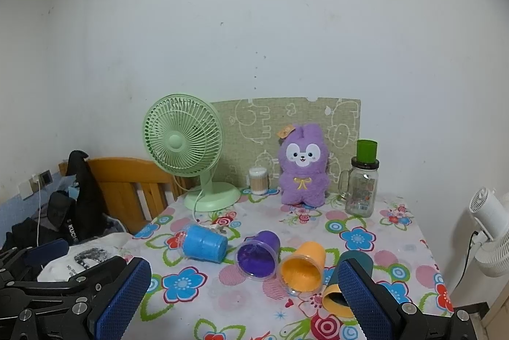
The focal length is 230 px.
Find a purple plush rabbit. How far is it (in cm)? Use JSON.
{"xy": [303, 152], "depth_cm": 56.5}
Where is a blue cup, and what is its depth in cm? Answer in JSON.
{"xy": [200, 243], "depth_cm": 40.6}
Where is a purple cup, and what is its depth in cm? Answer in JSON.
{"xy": [256, 254], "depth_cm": 42.2}
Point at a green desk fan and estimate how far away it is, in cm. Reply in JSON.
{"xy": [182, 129], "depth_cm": 49.0}
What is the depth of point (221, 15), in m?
0.518
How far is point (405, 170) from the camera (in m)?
0.550
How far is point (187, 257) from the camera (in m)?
0.448
